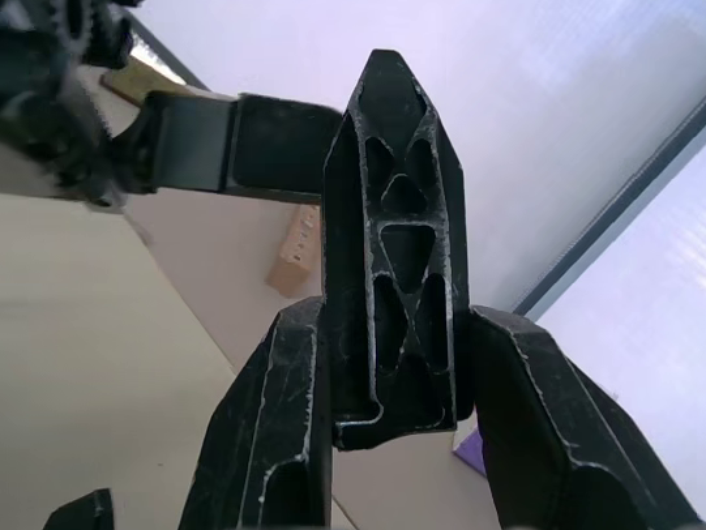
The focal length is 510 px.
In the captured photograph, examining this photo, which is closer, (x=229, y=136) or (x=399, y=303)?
(x=399, y=303)

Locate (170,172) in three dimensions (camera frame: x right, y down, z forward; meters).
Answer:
(-0.045, -0.022, 0.127)

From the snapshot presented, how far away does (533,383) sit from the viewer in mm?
68

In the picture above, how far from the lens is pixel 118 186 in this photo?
0.12m

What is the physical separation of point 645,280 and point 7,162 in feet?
2.57

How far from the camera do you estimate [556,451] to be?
0.197ft

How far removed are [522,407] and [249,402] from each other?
3.6 centimetres

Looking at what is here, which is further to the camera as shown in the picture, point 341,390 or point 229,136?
point 229,136

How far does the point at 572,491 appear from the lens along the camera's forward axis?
0.06 m

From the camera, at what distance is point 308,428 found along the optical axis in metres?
0.06

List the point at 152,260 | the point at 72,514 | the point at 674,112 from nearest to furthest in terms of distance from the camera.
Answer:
the point at 72,514 → the point at 152,260 → the point at 674,112

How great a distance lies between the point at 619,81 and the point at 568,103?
0.241 feet

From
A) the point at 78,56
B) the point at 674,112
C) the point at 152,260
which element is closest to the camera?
the point at 78,56

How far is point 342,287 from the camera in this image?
91 mm

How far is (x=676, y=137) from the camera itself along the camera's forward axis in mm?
690

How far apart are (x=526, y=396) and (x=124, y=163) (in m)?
0.10

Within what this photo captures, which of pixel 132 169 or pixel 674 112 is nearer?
pixel 132 169

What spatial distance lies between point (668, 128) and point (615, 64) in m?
0.12

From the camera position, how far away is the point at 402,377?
8.9 cm

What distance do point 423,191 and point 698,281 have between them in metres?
0.75

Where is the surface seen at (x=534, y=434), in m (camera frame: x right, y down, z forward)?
(0.023, 0.022, 0.065)

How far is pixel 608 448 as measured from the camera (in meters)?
0.06

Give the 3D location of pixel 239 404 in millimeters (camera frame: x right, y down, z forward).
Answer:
(-14, 18, 67)
